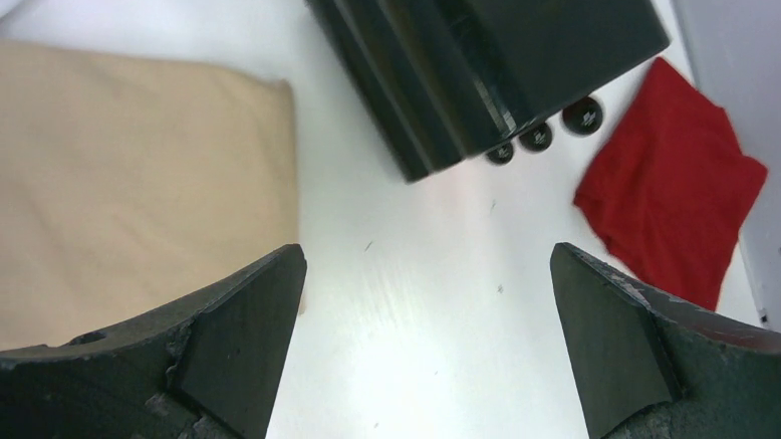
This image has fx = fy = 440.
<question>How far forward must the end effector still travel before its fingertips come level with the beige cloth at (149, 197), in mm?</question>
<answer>124 millimetres more.</answer>
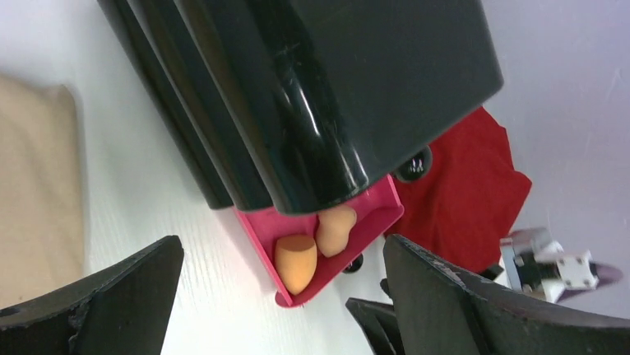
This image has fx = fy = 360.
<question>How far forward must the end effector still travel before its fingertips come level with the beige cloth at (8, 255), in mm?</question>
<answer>38 millimetres more.</answer>
